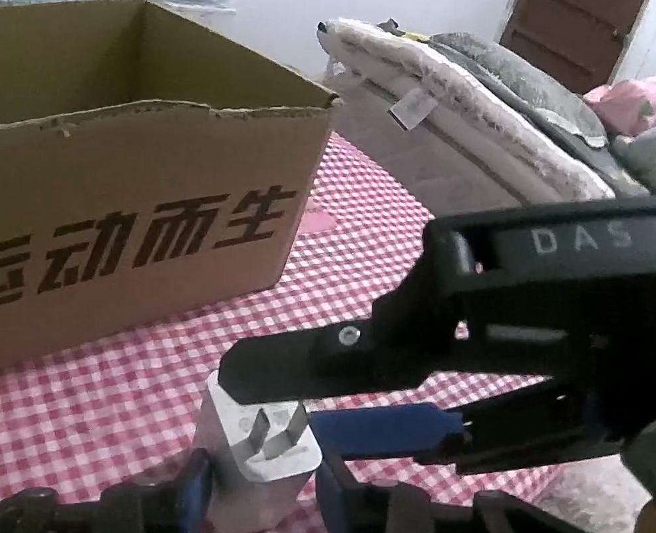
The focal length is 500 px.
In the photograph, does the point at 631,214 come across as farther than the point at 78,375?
No

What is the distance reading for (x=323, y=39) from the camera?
818mm

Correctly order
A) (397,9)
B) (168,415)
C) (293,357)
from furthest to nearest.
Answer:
(397,9) > (168,415) > (293,357)

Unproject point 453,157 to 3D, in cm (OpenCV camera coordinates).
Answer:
(17.8, -15.6, 67.8)

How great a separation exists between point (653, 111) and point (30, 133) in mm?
1226

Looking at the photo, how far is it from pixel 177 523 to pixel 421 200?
2.270ft

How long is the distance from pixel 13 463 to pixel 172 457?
0.208 ft

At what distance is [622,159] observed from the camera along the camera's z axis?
98.1 centimetres

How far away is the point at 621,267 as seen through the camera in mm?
77

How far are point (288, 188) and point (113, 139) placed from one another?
0.304 feet

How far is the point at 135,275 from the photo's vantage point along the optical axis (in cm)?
19.8

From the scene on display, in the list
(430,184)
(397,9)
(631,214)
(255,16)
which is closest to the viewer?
(631,214)

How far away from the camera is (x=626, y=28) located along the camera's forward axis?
2237 mm

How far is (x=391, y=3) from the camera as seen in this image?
2.312 meters

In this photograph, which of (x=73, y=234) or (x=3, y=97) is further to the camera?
(x=3, y=97)

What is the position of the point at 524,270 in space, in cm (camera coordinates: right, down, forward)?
(3.4, 0.0, 8.2)

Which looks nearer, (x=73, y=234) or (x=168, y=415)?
(x=73, y=234)

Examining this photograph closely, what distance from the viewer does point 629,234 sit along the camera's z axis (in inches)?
3.16

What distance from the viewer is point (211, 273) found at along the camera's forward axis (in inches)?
9.12

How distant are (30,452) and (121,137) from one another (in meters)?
0.122

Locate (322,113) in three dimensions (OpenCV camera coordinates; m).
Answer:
(-0.001, -0.066, 0.208)

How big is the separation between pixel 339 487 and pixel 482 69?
2.813 feet

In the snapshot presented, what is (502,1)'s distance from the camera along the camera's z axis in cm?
273.8
